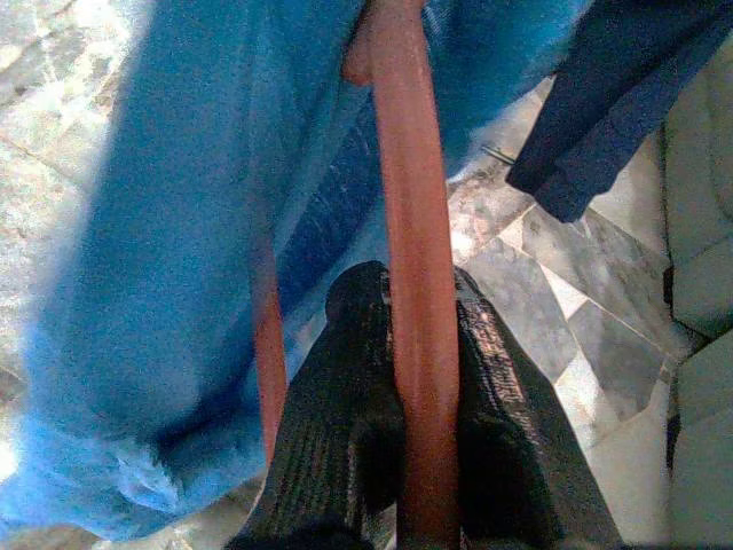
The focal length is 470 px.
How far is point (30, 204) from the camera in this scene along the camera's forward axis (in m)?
0.790

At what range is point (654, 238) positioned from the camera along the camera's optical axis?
1.182 m

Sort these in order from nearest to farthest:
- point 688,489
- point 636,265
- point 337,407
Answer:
point 337,407, point 688,489, point 636,265

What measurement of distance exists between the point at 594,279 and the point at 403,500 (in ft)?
3.684

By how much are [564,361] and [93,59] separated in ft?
3.831

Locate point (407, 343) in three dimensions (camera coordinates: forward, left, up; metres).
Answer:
(0.061, -0.006, -0.009)

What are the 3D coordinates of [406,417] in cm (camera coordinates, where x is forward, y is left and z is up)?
(6.0, -0.5, -1.9)

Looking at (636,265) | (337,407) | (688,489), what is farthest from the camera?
(636,265)

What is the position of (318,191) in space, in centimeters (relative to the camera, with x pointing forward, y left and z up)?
(11.7, 1.2, 2.0)

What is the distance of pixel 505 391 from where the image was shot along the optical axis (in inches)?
2.39

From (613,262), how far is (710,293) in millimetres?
205

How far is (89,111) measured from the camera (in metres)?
0.910

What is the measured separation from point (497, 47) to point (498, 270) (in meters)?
0.955

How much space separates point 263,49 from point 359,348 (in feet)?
0.168

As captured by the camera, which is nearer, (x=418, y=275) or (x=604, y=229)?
(x=418, y=275)

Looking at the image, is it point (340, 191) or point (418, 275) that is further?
point (340, 191)

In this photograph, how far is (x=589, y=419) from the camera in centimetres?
89.1

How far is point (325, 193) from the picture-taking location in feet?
0.388

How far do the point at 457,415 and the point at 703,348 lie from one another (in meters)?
1.092

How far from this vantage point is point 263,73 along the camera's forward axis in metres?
0.079

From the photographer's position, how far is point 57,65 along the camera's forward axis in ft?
3.096

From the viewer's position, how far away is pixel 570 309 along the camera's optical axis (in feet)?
3.266

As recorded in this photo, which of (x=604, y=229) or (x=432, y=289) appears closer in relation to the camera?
(x=432, y=289)
